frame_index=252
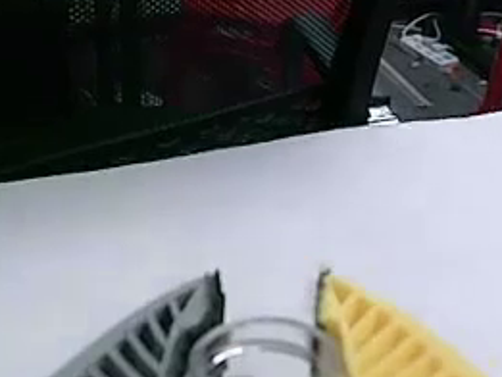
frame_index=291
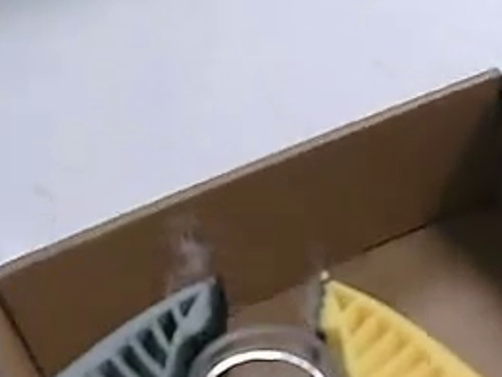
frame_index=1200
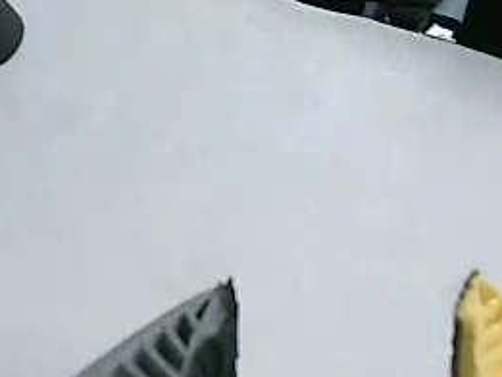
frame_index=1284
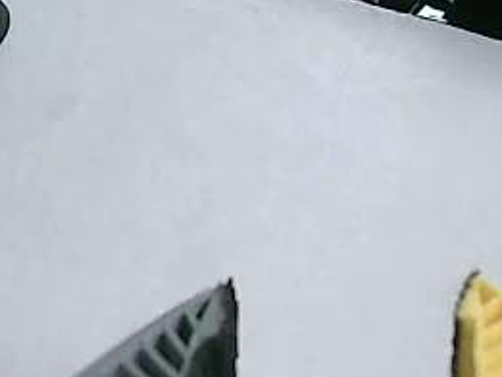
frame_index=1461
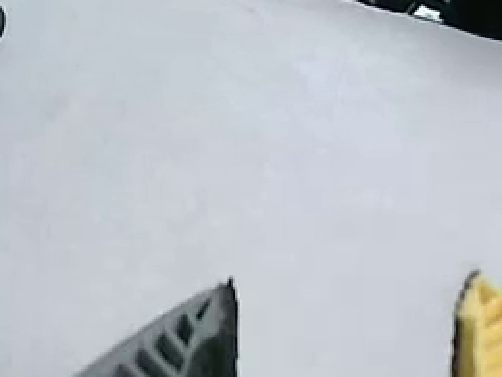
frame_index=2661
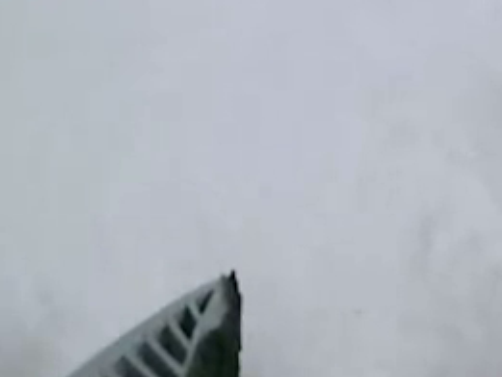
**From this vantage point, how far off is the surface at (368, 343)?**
0.228 m

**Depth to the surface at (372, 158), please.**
0.265 m

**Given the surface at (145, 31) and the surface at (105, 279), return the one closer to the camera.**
the surface at (105, 279)

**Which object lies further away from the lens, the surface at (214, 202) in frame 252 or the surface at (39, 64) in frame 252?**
the surface at (39, 64) in frame 252

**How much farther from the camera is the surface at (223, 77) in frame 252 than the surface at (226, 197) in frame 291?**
0.367 m

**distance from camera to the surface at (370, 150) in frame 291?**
0.251 m

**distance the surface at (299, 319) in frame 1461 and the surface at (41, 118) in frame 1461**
0.149 m

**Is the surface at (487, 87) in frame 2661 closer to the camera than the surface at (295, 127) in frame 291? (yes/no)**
yes

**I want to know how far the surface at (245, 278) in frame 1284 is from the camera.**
0.304 m

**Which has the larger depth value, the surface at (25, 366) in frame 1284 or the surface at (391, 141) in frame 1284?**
the surface at (391, 141) in frame 1284

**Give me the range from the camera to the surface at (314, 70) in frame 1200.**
0.433 m

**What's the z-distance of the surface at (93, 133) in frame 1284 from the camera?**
0.363 m

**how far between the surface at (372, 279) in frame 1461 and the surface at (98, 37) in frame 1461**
0.196 m

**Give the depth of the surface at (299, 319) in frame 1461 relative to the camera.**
0.291 m

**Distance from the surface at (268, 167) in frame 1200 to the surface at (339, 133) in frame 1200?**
0.045 m

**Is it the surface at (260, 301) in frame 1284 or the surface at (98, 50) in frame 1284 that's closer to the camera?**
the surface at (260, 301) in frame 1284

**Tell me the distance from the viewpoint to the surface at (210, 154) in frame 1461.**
0.359 m

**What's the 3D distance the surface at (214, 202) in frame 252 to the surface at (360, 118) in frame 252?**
0.279 m

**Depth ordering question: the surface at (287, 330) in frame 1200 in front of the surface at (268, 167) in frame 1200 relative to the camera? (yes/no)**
yes

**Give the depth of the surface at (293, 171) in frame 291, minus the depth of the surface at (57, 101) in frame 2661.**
-0.041 m

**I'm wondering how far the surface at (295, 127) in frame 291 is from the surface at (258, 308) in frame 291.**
0.079 m

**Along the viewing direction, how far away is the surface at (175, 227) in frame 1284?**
0.322 m

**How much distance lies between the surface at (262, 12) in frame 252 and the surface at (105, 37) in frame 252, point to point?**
0.105 m

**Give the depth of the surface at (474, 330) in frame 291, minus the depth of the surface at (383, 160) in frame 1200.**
-0.124 m

